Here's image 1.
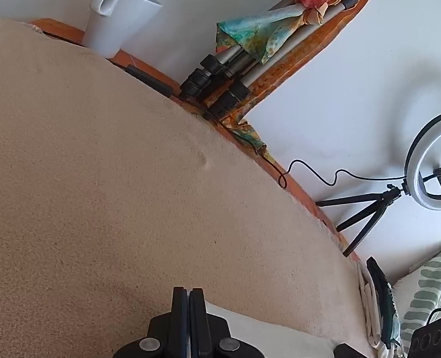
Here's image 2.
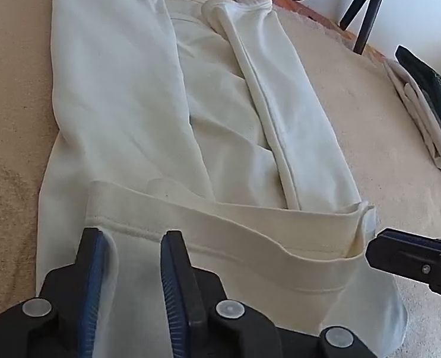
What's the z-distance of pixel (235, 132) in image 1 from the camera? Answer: 0.391 m
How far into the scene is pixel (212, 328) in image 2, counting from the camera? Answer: 0.080 m
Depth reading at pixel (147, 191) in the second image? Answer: 0.152 m
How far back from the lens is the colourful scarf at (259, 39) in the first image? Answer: 0.291 m
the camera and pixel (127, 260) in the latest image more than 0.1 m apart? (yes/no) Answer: yes
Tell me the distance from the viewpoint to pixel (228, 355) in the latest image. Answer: 0.075 m
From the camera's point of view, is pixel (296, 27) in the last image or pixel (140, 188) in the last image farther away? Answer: pixel (296, 27) in the last image
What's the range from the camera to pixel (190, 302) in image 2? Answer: 0.086 m
